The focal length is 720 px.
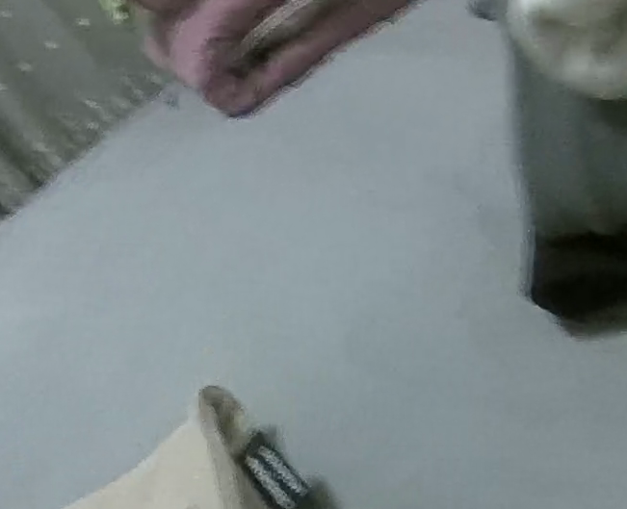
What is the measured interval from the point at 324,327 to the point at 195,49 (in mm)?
547

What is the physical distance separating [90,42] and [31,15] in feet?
0.694

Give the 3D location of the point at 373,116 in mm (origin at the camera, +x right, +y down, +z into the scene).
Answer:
(41, -92, 472)

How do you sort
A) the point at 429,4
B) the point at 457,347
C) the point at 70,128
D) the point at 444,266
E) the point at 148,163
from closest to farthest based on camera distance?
the point at 457,347 → the point at 444,266 → the point at 429,4 → the point at 148,163 → the point at 70,128

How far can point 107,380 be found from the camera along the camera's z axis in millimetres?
375

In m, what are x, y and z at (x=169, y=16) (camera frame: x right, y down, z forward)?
(-0.160, -0.290, 0.819)

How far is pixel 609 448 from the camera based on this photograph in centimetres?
16.5

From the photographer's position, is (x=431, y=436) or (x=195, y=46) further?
(x=195, y=46)

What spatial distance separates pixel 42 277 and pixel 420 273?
497 mm

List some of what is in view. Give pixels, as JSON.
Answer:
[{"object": "small dark label", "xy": [276, 475]}]

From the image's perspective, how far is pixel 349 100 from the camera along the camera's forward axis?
53.5 centimetres

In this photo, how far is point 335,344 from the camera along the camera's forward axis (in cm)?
27.6

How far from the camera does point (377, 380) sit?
0.797 feet

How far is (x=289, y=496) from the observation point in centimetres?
20.4

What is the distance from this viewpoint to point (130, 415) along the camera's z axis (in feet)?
1.075

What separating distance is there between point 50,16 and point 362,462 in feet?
7.307

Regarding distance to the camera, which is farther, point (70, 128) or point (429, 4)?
point (70, 128)

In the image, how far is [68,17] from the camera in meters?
2.120
